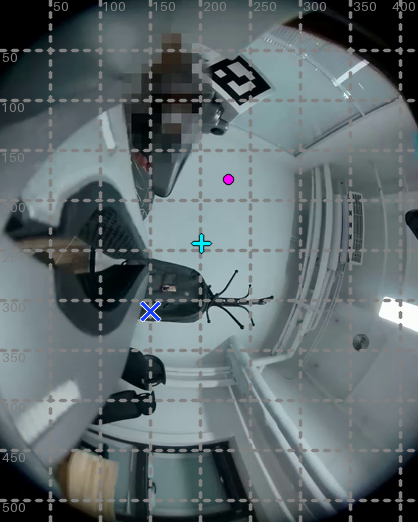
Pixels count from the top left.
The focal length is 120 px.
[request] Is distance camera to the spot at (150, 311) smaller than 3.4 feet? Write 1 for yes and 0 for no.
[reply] 1
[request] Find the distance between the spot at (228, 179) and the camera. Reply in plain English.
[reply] Relative to the camera, the spot at (228, 179) sits at a depth of 4.4 feet.
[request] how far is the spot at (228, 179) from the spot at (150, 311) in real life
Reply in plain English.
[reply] The spot at (228, 179) lies at a distance from the spot at (150, 311) of about 5.1 feet.
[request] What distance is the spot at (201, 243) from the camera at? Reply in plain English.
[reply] Relative to the camera, the spot at (201, 243) sits at a depth of 4.5 feet.
